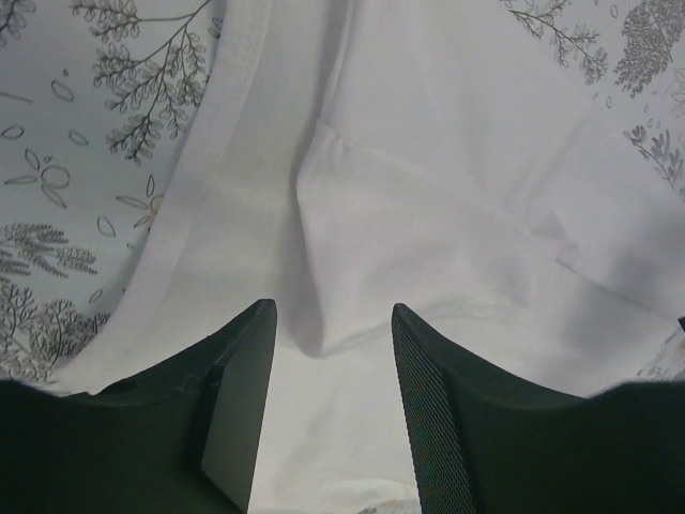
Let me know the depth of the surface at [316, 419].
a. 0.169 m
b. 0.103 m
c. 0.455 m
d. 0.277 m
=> d. 0.277 m
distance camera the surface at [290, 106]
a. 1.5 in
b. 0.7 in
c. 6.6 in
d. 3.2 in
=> c. 6.6 in
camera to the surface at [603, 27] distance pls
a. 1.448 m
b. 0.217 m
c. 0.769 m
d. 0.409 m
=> b. 0.217 m
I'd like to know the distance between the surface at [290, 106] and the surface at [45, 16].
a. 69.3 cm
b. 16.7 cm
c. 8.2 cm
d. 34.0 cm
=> c. 8.2 cm
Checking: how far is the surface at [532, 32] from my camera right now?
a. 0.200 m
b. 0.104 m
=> a. 0.200 m
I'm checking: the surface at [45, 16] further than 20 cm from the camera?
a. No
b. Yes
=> a. No
